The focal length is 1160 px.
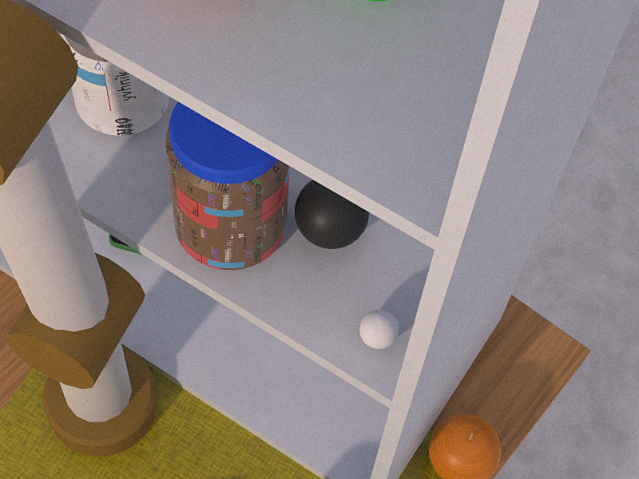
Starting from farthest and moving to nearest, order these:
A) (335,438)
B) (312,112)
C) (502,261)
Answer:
(335,438) → (502,261) → (312,112)

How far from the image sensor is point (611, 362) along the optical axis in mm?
1916

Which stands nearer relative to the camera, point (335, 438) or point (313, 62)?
point (313, 62)

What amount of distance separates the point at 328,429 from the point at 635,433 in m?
0.938

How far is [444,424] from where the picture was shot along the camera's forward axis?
1.043m

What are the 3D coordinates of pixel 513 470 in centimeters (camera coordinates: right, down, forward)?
(30.3, 36.1, 181.5)

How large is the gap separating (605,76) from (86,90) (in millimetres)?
1524

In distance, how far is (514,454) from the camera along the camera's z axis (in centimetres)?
182.8

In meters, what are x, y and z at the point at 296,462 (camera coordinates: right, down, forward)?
(-0.021, 0.205, 1.068)

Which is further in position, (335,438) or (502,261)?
(335,438)

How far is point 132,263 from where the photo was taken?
1146 mm

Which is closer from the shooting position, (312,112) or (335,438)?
(312,112)

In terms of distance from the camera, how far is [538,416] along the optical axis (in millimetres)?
1104

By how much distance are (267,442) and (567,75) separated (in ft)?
1.797

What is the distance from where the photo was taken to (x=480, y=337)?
1050 millimetres

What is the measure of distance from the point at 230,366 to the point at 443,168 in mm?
497

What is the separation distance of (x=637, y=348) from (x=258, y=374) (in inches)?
40.22

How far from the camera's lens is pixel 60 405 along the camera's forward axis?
3.435 ft

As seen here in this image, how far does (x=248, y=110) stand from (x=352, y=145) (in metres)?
0.064

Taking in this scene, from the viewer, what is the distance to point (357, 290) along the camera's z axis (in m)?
0.878

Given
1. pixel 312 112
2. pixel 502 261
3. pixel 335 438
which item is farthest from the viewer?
pixel 335 438

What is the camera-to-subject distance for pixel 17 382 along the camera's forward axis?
1.093 meters

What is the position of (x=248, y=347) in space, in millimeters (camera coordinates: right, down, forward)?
(-68, 103, 1108)
